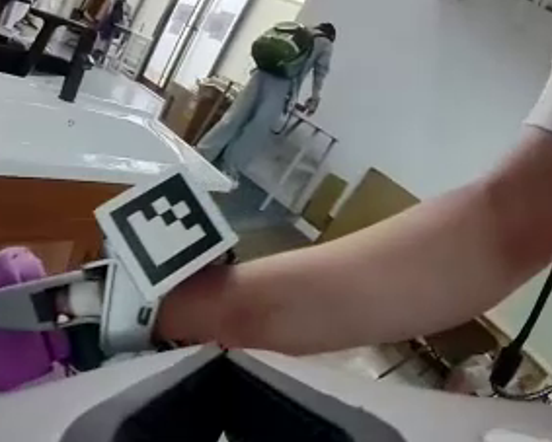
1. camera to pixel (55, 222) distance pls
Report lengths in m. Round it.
0.39 m
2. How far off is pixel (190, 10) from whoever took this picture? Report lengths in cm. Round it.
394 cm
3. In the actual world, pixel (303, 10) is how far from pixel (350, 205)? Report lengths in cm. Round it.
214 cm
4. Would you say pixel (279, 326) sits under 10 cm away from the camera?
no
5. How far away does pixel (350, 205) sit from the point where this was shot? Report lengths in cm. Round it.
271 cm
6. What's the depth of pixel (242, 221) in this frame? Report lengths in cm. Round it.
195 cm
